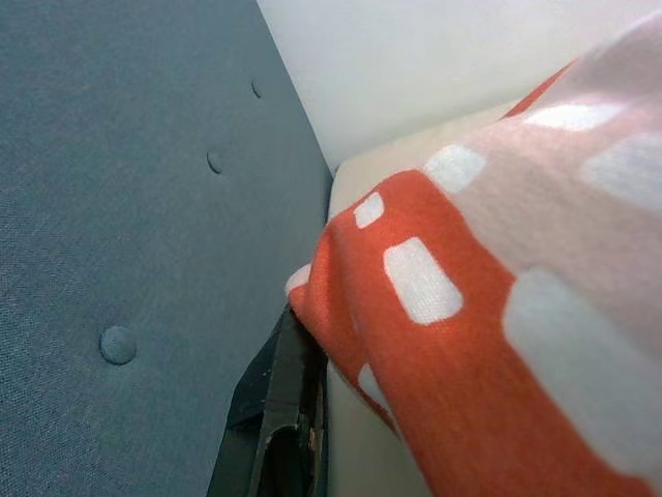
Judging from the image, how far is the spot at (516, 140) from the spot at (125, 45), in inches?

About 12.5in.

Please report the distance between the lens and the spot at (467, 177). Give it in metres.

About 0.069m.

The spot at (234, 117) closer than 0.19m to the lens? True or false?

False.

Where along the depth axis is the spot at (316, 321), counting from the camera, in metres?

About 0.076m.

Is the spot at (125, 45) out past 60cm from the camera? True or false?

False.

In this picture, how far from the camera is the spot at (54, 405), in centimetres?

About 18.2cm.

